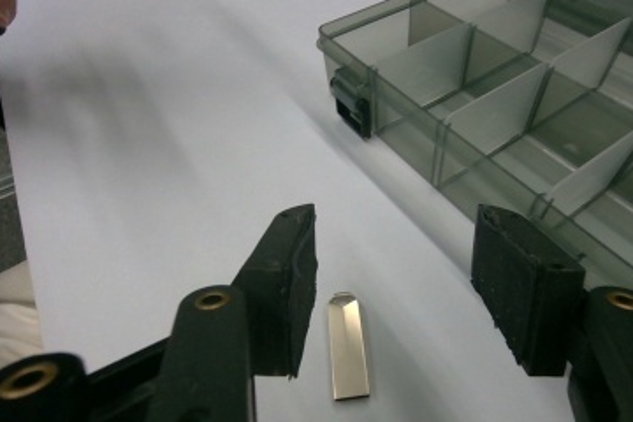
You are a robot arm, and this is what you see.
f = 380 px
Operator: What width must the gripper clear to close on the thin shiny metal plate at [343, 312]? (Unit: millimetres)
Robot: 12 millimetres
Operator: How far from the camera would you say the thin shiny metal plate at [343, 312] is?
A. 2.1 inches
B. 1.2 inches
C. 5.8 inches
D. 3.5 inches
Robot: C
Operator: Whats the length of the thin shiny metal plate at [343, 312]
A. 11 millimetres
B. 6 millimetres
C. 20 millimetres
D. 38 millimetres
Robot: D
